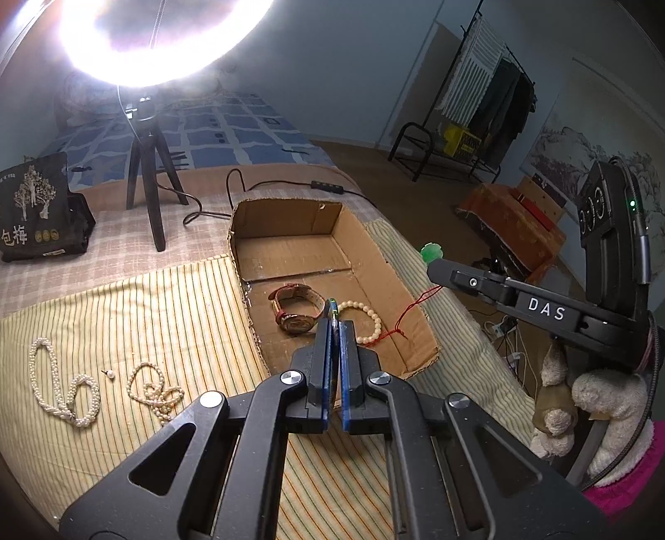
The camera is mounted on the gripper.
Is it more than 0.6 meters from the camera to pixel (x=483, y=317)? (Y/N) -> Y.
Is it more than 2.8 meters from the camera to pixel (x=442, y=99)? (Y/N) -> N.
Is it more than 1.5 meters from the camera to pixel (x=166, y=88)? (Y/N) -> N.
Is it more than 1 meter from the camera to pixel (x=395, y=62)? (Y/N) -> Y.
Is it more than 0.8 meters from the camera to pixel (x=473, y=245)? (Y/N) -> Y.
Is it more than 0.77 meters from the camera to pixel (x=331, y=118)? (Y/N) -> Y.
Distance, pixel (x=119, y=331) to pixel (x=395, y=62)? (Unit: m) -> 2.17 meters or so.
